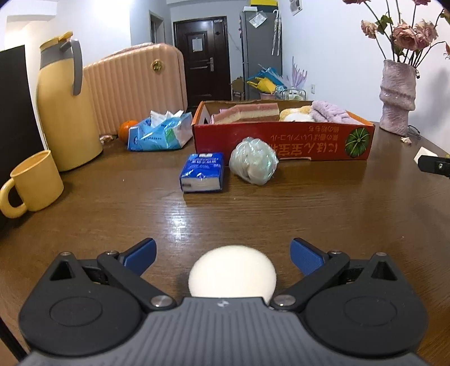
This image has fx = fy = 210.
Tell me if the blue tissue pack at pixel (203, 173) would slide into a 4 centimetres opening without touching the sides. -> no
The blue tissue pack at pixel (203, 173) and the round white puff at pixel (232, 272): which one is nearer to the camera? -> the round white puff
Based on this photo, what's the distance between the blue tissue pack at pixel (203, 173) and the round white puff at pixel (232, 272)? Round it. Say it as you would aloud. -> sixteen centimetres
